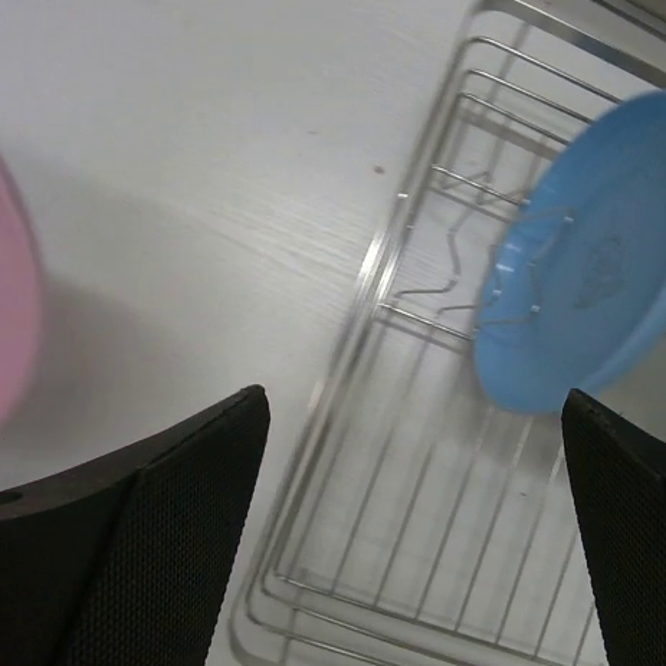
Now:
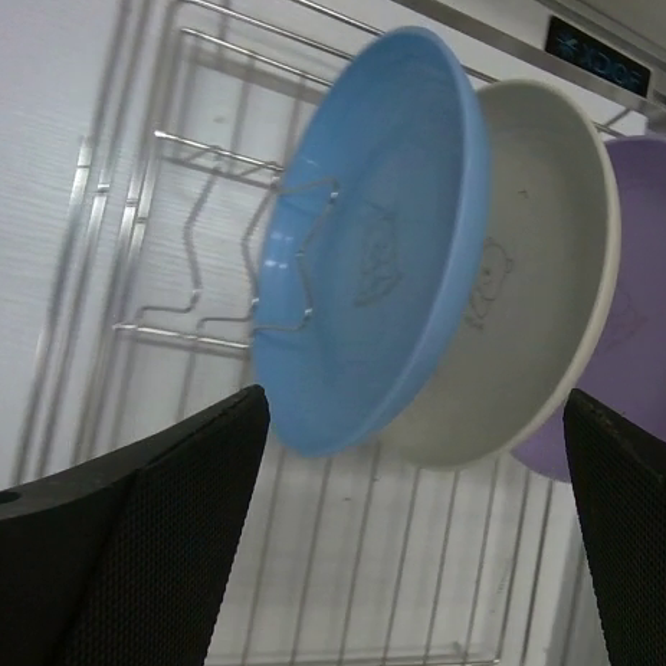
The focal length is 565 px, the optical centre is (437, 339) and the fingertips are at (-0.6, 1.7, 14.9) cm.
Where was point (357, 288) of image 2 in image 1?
[577, 293]
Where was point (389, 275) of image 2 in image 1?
[610, 283]
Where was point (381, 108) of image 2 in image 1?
[623, 154]
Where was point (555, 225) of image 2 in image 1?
out of view
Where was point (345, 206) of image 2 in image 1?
[576, 229]
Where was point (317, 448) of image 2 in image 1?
[525, 412]
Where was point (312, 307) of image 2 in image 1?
[539, 304]
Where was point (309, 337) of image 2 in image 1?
[525, 334]
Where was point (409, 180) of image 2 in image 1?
[640, 208]
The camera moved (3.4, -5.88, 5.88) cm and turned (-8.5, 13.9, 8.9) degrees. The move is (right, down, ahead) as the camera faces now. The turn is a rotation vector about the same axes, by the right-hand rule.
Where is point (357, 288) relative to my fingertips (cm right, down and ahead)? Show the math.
In image 1: (577, 293)
Lens distortion: small
Without the rotation = (577, 293) rotated by (8.5, -13.9, -8.9) degrees = (424, 199)
Shift in y = 199 - 288 = -89 px
Pixels from centre = 199 - 339 = -140 px
Depth = (focal length × move down - pixels from centre × move ahead) / shift = (565 × (-5.88) - (-140) × 5.88) / (-89) = (-3322.2 - (-823.2)) / (-89) = -2499 / (-89) = 28.1 cm
Right of the camera = (x - centre x) × depth / focal length = (357 - 437) × 28.1 / 565 = -4.0 cm
Down from the camera = (y - centre y) × depth / focal length = (288 - 339) × 28.1 / 565 = -2.5 cm
Offset = (right, down, depth) - fingertips = (-4.0, -2.5, 28.1) - (-0.6, 1.7, 14.9) = (-3.4, -4.2, 13.2) cm
Between the fingers? no
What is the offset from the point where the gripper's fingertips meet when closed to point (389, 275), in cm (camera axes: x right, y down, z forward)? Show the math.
In image 1: (610, 283)
Lens distortion: small
Without the rotation = (610, 283) rotated by (8.5, -13.9, -8.9) degrees = (454, 185)
Shift in y = 185 - 275 = -90 px
Pixels from centre = 185 - 339 = -154 px
Depth = (focal length × move down - pixels from centre × move ahead) / shift = (565 × (-5.88) - (-154) × 5.88) / (-90) = (-3322.2 - (-905.52)) / (-90) = -2416.68 / (-90) = 26.9 cm
Right of the camera = (x - centre x) × depth / focal length = (389 - 437) × 26.9 / 565 = -2.3 cm
Down from the camera = (y - centre y) × depth / focal length = (275 - 339) × 26.9 / 565 = -3.0 cm
Offset = (right, down, depth) - fingertips = (-2.3, -3.0, 26.9) - (-0.6, 1.7, 14.9) = (-1.7, -4.7, 12.0) cm
Between the fingers? no
